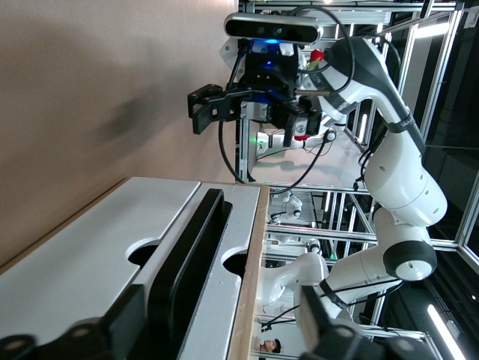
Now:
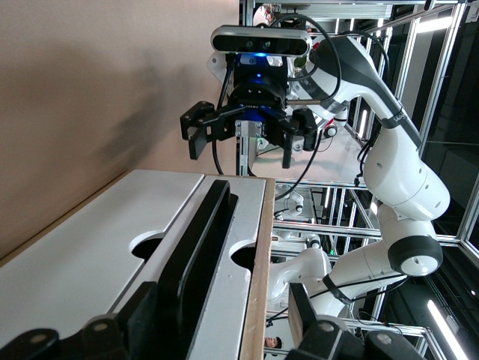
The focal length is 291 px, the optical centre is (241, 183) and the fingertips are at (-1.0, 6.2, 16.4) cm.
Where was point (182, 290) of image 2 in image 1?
[174, 296]
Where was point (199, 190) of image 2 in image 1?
[194, 197]
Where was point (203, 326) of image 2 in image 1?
[193, 330]
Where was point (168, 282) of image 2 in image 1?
[160, 287]
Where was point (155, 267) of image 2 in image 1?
[149, 273]
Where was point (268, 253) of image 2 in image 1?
[258, 260]
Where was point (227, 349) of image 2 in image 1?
[215, 351]
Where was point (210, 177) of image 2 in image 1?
[206, 185]
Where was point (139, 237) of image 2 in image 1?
[135, 244]
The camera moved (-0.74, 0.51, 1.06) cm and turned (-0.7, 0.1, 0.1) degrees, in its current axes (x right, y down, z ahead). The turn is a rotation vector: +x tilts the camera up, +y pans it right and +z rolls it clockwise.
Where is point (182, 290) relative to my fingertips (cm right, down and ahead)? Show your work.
Match in image 1: (174, 296)
Lens distortion: small
Without the rotation = (174, 296) rotated by (0.7, -0.1, -0.1) degrees = (174, 292)
Parallax in x = 174 - 182 = -8 px, too small to triangulate
Estimated depth: about 15.6 cm
Right of the camera = (x - centre x) * depth / focal length = (182 - 241) * 15.6 / 291 = -3.2 cm
Down from the camera = (y - centre y) * depth / focal length = (290 - 183) * 15.6 / 291 = 5.7 cm
Offset = (right, down, depth) - fingertips = (-3.2, 5.7, 15.6) - (-1.0, 6.2, 16.4) = (-2.2, -0.5, -0.8) cm
Is that point where the fingertips would close? maybe
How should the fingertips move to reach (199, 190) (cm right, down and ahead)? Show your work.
Match in image 1: (194, 197)
Lens distortion: small
Without the rotation = (194, 197) rotated by (0.7, -0.1, -0.1) degrees = (194, 194)
Parallax in x = 194 - 199 = -5 px, too small to triangulate
Estimated depth: about 34.6 cm
Right of the camera = (x - centre x) * depth / focal length = (199 - 241) * 34.6 / 291 = -5.0 cm
Down from the camera = (y - centre y) * depth / focal length = (190 - 183) * 34.6 / 291 = 0.8 cm
Offset = (right, down, depth) - fingertips = (-5.0, 0.8, 34.6) - (-1.0, 6.2, 16.4) = (-4.0, -5.4, 18.2) cm
Is that point where the fingertips would close? no
